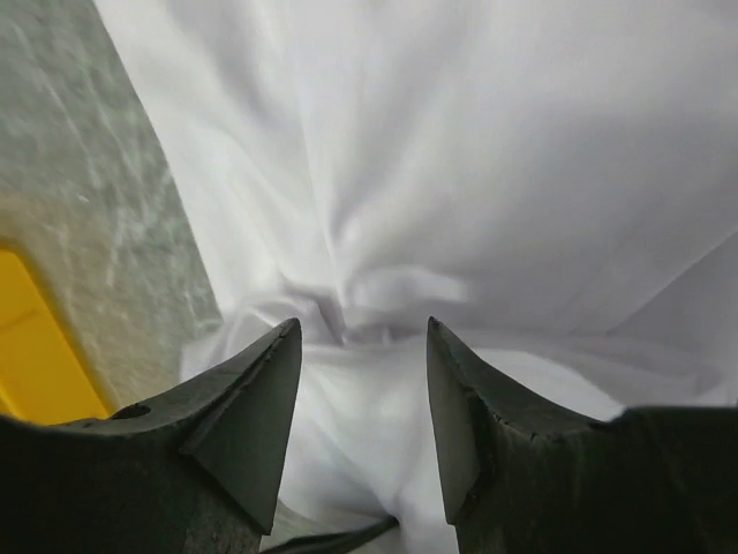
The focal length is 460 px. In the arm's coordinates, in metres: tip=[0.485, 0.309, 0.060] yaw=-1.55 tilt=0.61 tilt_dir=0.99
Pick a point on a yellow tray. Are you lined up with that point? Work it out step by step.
Yellow tray: at (47, 383)
Spot straight below the gripper: (412, 280)
Error right in the image ≈ -0.330 m
Error up in the image ≈ -0.188 m
Image right, in the arm's axes = (cos(yaw), sin(yaw)) = (cos(-1.55), sin(-1.55)) = (0.021, -1.000)
Image up, in the arm's axes = (-sin(yaw), cos(yaw)) = (1.000, 0.021)
Move = error right × image right + error up × image up = -0.330 × (0.021, -1.000) + (-0.188) × (1.000, 0.021) = (-0.195, 0.326) m
Target = tip + move = (0.485, 0.309) + (-0.195, 0.326) = (0.290, 0.635) m
Length of the move = √((-0.195)² + 0.326²) = 0.380 m
Lined up (within 0.02 m)? 0.380 ≥ 0.02, so no
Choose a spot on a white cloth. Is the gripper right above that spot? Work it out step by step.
White cloth: at (511, 170)
Spot straight below the gripper: (412, 280)
Error right in the image ≈ 0.031 m
Error up in the image ≈ 0.049 m
Image right, in the arm's axes = (cos(yaw), sin(yaw)) = (cos(-1.55), sin(-1.55)) = (0.021, -1.000)
Image up, in the arm's axes = (-sin(yaw), cos(yaw)) = (1.000, 0.021)
Move = error right × image right + error up × image up = 0.031 × (0.021, -1.000) + 0.049 × (1.000, 0.021) = (0.050, -0.030) m
Target = tip + move = (0.485, 0.309) + (0.050, -0.030) = (0.535, 0.279) m
Length of the move = √(0.050² + (-0.030)²) = 0.058 m
Lined up (within 0.02 m)? 0.058 ≥ 0.02, so no
